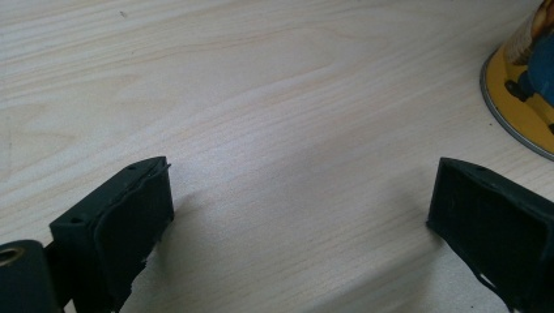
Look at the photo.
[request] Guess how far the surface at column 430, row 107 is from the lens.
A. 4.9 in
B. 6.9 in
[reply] A. 4.9 in
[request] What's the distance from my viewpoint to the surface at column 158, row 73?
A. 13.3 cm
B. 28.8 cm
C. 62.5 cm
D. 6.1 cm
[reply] A. 13.3 cm
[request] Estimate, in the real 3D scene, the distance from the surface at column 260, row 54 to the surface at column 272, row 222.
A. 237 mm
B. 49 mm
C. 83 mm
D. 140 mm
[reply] C. 83 mm
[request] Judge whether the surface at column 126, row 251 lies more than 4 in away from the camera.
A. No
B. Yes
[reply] A. No
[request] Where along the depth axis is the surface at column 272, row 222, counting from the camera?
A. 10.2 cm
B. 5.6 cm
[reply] A. 10.2 cm
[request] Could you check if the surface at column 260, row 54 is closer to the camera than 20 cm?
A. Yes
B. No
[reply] A. Yes
